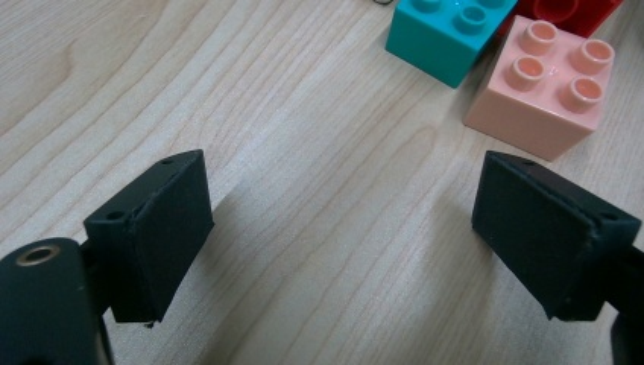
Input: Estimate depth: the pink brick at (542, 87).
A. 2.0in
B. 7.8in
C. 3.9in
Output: C
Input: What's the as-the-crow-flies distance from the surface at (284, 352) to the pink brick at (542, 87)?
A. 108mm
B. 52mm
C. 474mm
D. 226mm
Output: A
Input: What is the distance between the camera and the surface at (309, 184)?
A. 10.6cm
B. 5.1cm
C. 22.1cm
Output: A
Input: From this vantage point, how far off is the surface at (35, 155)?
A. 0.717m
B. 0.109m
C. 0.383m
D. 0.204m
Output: B
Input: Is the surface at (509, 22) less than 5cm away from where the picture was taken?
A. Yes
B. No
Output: B
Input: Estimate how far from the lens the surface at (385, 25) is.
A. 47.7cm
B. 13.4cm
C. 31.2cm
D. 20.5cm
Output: B
